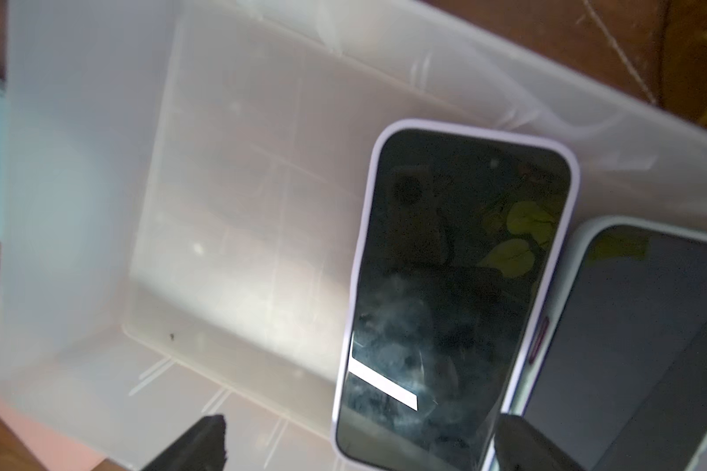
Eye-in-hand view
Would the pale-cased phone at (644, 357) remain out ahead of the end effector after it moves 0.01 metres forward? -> Yes.
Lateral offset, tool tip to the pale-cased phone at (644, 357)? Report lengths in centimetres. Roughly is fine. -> Just about 12 centimetres right.
